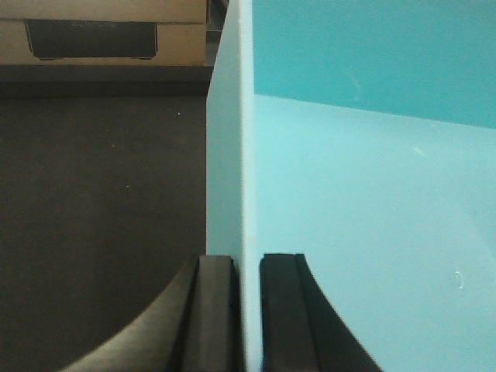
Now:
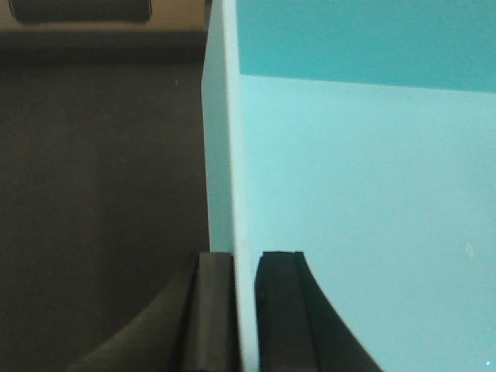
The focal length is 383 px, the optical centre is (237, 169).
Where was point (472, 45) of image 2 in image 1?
[446, 94]
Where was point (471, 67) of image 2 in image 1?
[447, 113]
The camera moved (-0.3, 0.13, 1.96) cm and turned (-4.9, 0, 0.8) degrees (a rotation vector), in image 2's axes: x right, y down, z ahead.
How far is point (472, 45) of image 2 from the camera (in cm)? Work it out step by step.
Same point in image 1: (446, 94)
Lens distortion: small
With the camera's turn undone = (446, 94) rotated by (4.9, 0, -0.8) degrees = (449, 56)
Disparity in x = 449 - 472 = -23 px
Pixels from centre = 449 - 237 = 212 px
Depth = (focal length × move right - pixels from centre × move ahead) / disparity = (383 × (-0.3) - 212 × 1.96) / (-23) = (-114.9 - 415.52) / (-23) = -530.42 / (-23) = 23.1 cm
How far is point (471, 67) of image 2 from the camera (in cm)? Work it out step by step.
Same point in image 1: (447, 113)
Lens distortion: small
With the camera's turn undone = (447, 113) rotated by (4.9, 0, -0.8) degrees = (449, 76)
Disparity in x = 449 - 471 = -22 px
Pixels from centre = 449 - 237 = 212 px
Depth = (focal length × move right - pixels from centre × move ahead) / disparity = (383 × (-0.3) - 212 × 1.96) / (-22) = (-114.9 - 415.52) / (-22) = -530.42 / (-22) = 24.1 cm
